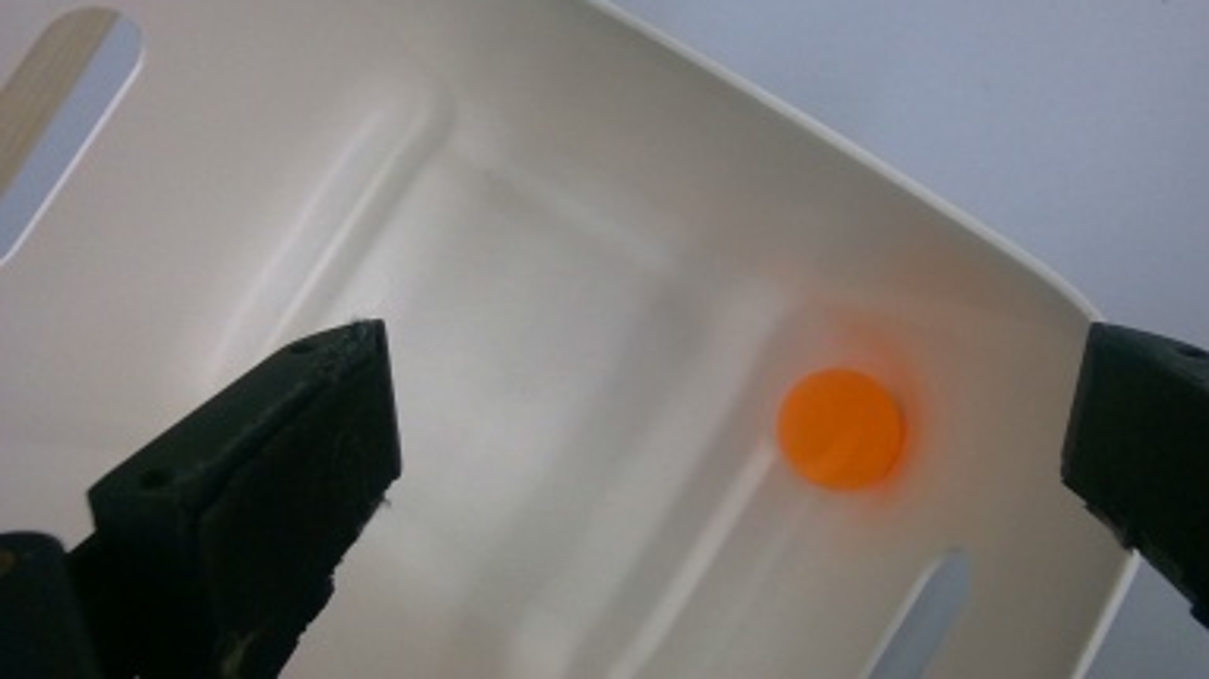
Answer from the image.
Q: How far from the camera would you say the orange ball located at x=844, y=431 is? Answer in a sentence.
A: Looking through the camera, the orange ball located at x=844, y=431 is about 24.7 centimetres away.
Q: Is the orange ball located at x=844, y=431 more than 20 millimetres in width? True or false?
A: True
